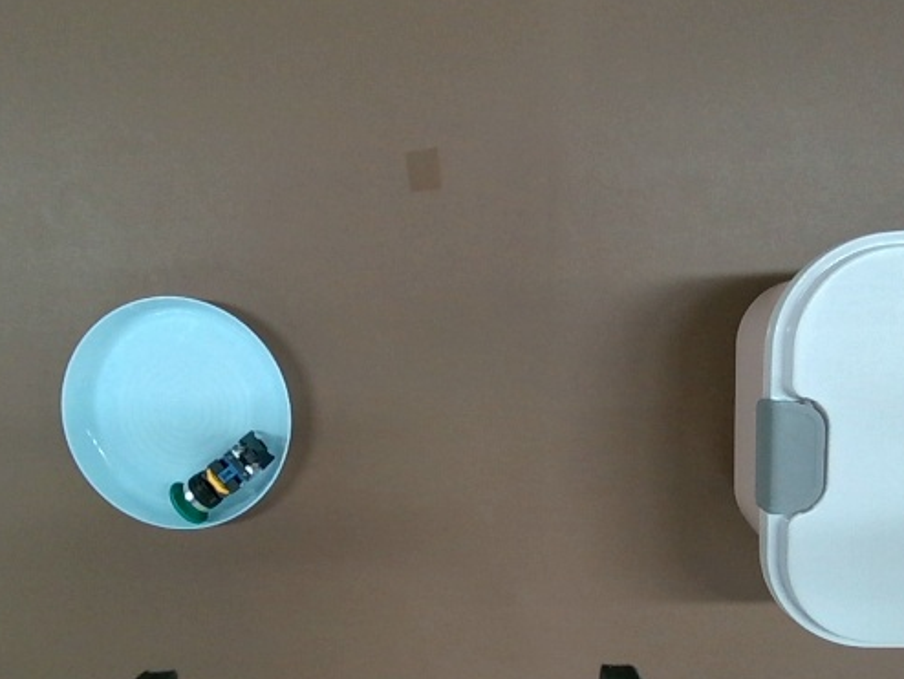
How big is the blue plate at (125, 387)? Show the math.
Real span ≈ 18.3 cm
Opposite edges: (176, 297), (176, 529)
Span in pixels = 529 - 297 = 232 px
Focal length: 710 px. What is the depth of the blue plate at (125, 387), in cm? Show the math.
Depth = focal length × real span / span in pixels = 710 × 18.3 / 232 = 56.0 cm
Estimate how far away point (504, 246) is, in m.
0.528
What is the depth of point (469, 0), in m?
0.503
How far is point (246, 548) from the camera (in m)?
0.580
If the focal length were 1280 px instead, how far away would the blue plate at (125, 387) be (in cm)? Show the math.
Depth = focal length × real span / span in pixels = 1280 × 18.3 / 232 = 101.0 cm
